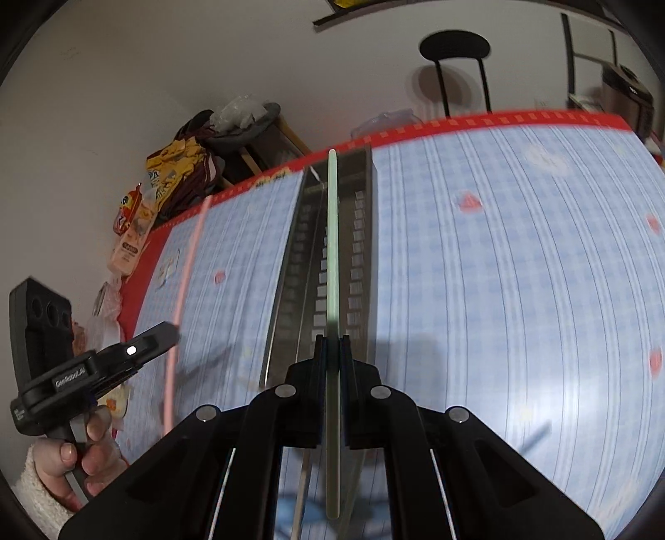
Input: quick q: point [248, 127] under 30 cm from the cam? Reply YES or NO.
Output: NO
